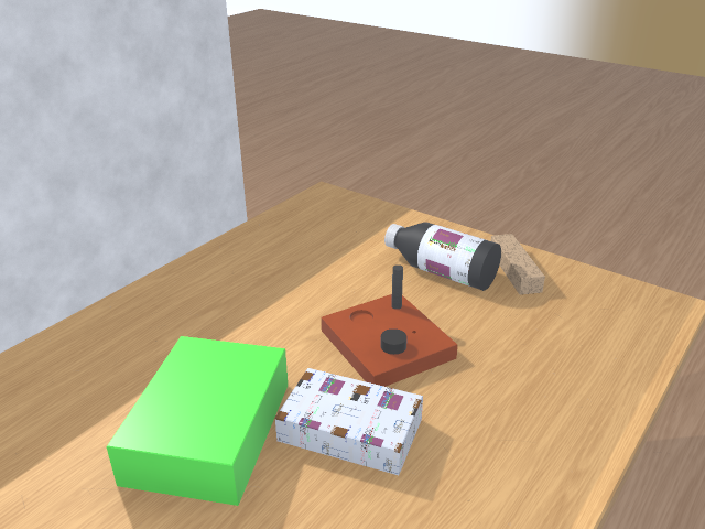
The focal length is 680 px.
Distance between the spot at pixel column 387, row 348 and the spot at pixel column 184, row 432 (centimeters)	22
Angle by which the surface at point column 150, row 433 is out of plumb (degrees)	90
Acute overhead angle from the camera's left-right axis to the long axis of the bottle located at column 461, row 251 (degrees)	35
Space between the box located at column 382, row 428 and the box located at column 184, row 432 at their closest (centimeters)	1
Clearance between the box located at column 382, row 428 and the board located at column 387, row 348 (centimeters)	2
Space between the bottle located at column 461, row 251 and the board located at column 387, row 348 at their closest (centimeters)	6
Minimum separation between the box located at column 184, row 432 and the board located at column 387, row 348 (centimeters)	7
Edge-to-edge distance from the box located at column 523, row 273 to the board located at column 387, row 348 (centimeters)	13
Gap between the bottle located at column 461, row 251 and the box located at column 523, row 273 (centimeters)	1
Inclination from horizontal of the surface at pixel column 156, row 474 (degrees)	90
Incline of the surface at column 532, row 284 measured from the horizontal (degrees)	90
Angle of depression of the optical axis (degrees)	31
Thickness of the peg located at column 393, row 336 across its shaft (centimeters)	3
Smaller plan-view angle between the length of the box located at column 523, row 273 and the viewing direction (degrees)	9
